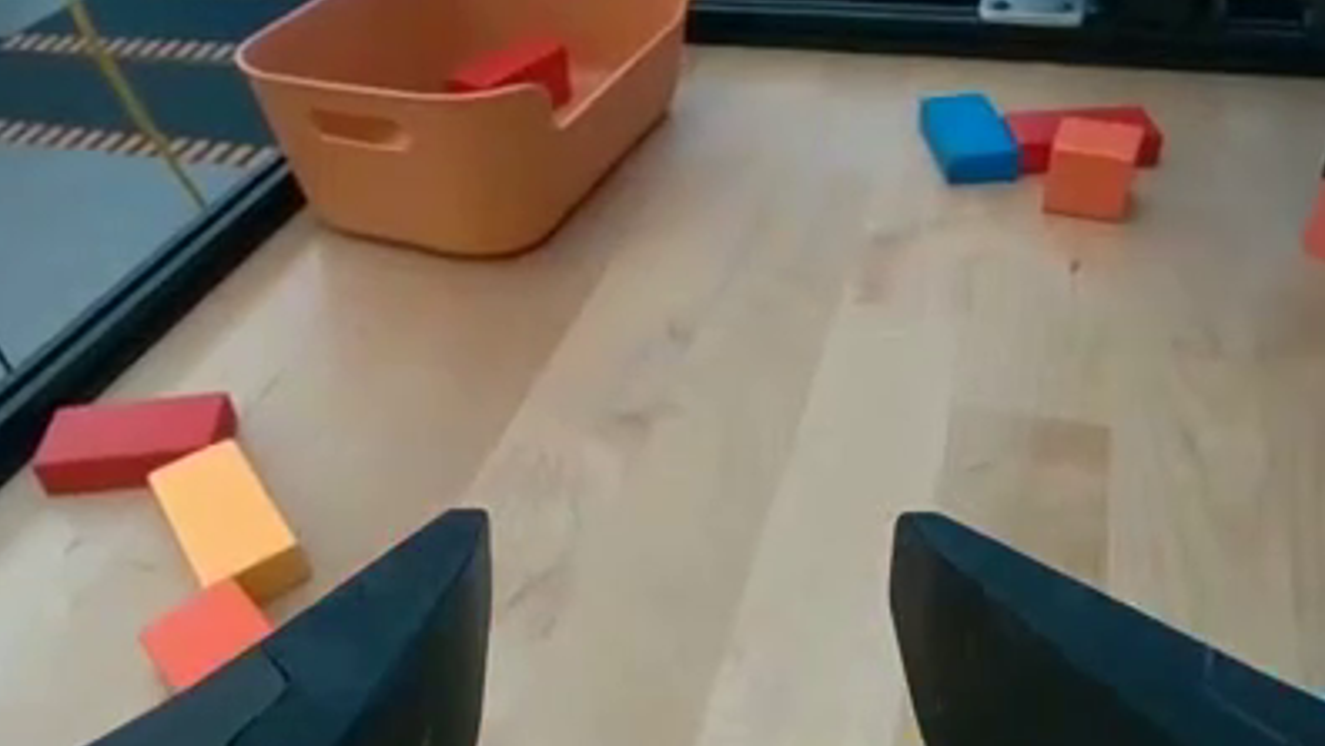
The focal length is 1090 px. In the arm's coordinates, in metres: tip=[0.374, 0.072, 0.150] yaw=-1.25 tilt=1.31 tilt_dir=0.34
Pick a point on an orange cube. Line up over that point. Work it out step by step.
Orange cube: pixel (1099, 145)
Where the gripper would land: below the image
Offset right in the image: about 0.179 m
Offset up in the image: about 0.322 m
Image right, in the arm's axes = (cos(yaw), sin(yaw)) = (cos(-1.25), sin(-1.25)) = (0.315, -0.949)
Image up, in the arm's axes = (-sin(yaw), cos(yaw)) = (0.949, 0.315)
Move = offset right * image right + offset up * image up = 0.179 * (0.315, -0.949) + 0.322 * (0.949, 0.315) = (0.362, -0.068) m
Target = tip + move = (0.374, 0.072) + (0.362, -0.068) = (0.736, 0.004) m
Distance to move = sqrt(0.362^2 + (-0.068)^2) = 0.368 m
Already lined up (within 0.02 m)? 0.368 >= 0.02, so no
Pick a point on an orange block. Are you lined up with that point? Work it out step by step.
Orange block: pixel (235, 540)
Where the gripper would land: below the image
Offset right in the image: about -0.127 m
Offset up in the image: about 0.155 m
Image right, in the arm's axes = (cos(yaw), sin(yaw)) = (cos(-1.25), sin(-1.25)) = (0.315, -0.949)
Image up, in the arm's axes = (-sin(yaw), cos(yaw)) = (0.949, 0.315)
Move = offset right * image right + offset up * image up = -0.127 * (0.315, -0.949) + 0.155 * (0.949, 0.315) = (0.107, 0.169) m
Target = tip + move = (0.374, 0.072) + (0.107, 0.169) = (0.481, 0.241) m
Distance to move = sqrt(0.107^2 + 0.169^2) = 0.200 m
Lined up (within 0.02 m)? 0.200 >= 0.02, so no
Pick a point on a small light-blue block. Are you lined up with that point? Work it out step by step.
Small light-blue block: pixel (972, 145)
Where the gripper would land: below the image
Offset right in the image: about 0.142 m
Offset up in the image: about 0.360 m
Image right, in the arm's axes = (cos(yaw), sin(yaw)) = (cos(-1.25), sin(-1.25)) = (0.315, -0.949)
Image up, in the arm's axes = (-sin(yaw), cos(yaw)) = (0.949, 0.315)
Move = offset right * image right + offset up * image up = 0.142 * (0.315, -0.949) + 0.360 * (0.949, 0.315) = (0.386, -0.021) m
Target = tip + move = (0.374, 0.072) + (0.386, -0.021) = (0.760, 0.051) m
Distance to move = sqrt(0.386^2 + (-0.021)^2) = 0.387 m
Lined up (within 0.02 m)? 0.387 >= 0.02, so no
